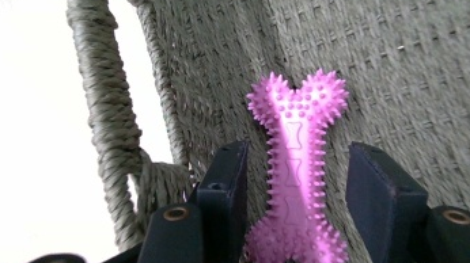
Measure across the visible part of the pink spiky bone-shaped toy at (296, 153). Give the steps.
Real size ≈ 9.5 cm
Endpoints: (296, 90), (296, 262)
Size in pixels = 262 - 90 = 172 px
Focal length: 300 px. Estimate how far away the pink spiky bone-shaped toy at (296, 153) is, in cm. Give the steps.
Distance = focal length * real size / size in pixels = 300 * 9.5 / 172 = 16.6 cm
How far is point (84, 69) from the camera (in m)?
0.091
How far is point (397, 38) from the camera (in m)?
0.186
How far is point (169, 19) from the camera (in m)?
0.173
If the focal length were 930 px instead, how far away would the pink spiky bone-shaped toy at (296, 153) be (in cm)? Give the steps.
Distance = focal length * real size / size in pixels = 930 * 9.5 / 172 = 51.4 cm
